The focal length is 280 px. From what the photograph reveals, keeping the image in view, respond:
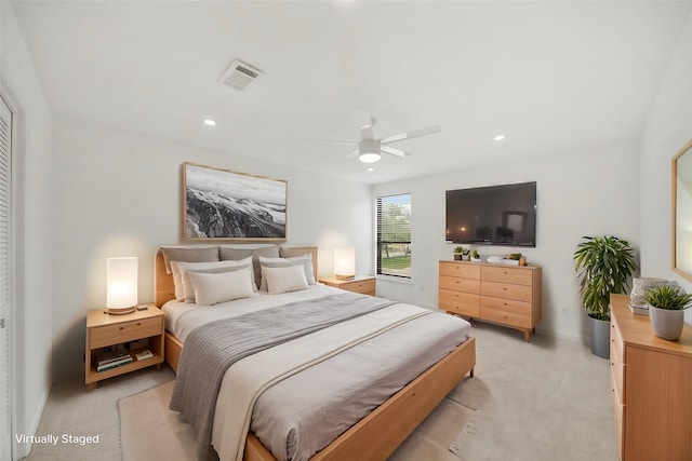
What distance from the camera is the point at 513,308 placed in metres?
3.59

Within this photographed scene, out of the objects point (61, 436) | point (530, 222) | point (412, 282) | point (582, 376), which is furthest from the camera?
point (412, 282)

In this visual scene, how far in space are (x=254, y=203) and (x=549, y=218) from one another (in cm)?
401

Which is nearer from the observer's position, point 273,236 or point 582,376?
point 582,376

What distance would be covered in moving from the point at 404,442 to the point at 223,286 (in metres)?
2.12

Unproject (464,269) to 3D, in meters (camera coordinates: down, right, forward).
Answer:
(0.57, 1.73, 4.07)

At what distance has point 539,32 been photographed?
1487 mm

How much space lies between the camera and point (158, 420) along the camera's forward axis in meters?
2.00

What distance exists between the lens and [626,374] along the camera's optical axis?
144 cm

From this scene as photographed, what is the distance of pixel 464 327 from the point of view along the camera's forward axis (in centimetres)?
252

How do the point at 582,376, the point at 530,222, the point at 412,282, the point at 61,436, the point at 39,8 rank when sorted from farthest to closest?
1. the point at 412,282
2. the point at 530,222
3. the point at 582,376
4. the point at 61,436
5. the point at 39,8

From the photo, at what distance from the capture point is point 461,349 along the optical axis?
7.84 ft

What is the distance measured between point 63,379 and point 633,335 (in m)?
4.31

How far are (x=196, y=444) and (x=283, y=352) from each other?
2.69 ft

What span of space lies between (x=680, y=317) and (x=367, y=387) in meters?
1.61

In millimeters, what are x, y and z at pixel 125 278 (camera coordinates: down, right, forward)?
(447, -2067, 2613)

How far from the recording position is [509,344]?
341cm

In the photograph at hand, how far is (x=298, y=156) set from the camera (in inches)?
148

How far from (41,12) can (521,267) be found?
4622mm

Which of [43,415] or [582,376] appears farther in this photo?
[582,376]

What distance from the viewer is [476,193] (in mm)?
4281

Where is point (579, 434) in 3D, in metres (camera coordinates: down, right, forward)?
(1.39, 1.59, 1.90)

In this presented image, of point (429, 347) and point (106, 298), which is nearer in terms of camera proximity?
point (429, 347)
